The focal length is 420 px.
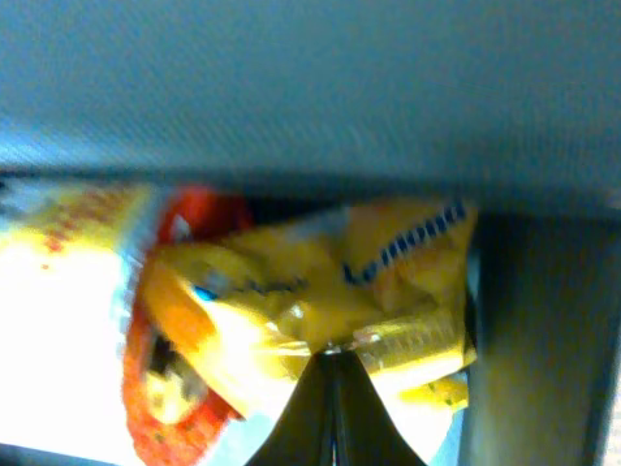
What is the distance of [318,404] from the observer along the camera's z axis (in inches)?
2.83

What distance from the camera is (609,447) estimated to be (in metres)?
0.126

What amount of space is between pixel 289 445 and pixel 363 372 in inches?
1.01

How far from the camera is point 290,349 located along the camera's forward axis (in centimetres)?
9.7

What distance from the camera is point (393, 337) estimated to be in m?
0.100

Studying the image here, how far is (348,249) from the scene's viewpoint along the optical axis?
10.3 centimetres

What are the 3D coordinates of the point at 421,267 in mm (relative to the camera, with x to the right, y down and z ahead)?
(27, 8, 103)

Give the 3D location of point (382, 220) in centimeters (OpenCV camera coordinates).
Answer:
(1.8, -0.3, 10.4)

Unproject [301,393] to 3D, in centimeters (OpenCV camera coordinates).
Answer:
(-0.2, 2.9, 7.5)

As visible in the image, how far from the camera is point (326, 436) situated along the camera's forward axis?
0.065 m

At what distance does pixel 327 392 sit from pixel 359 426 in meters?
0.012

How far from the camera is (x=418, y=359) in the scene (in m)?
0.101

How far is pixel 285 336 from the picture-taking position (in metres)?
0.097

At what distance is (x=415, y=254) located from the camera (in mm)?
103
